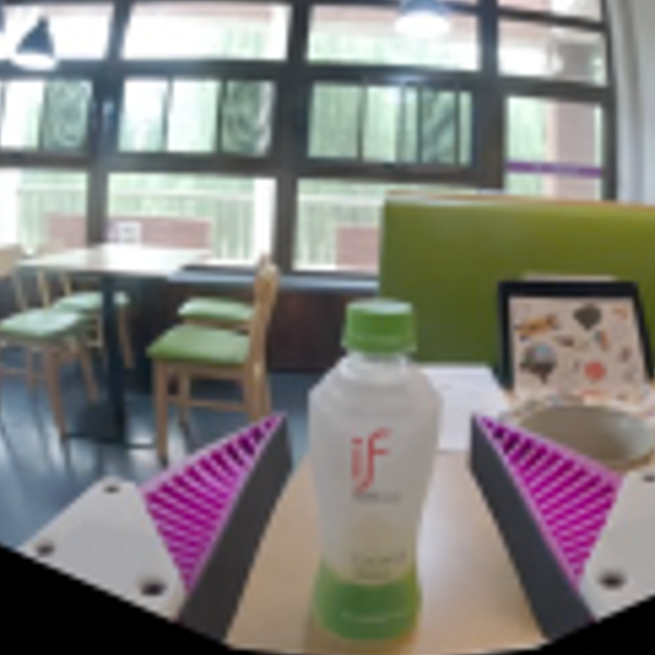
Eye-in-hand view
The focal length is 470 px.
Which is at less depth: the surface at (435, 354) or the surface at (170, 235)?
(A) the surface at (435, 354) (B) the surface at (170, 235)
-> A
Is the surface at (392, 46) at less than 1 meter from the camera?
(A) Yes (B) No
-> B
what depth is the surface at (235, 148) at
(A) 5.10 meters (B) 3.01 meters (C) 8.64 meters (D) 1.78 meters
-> B
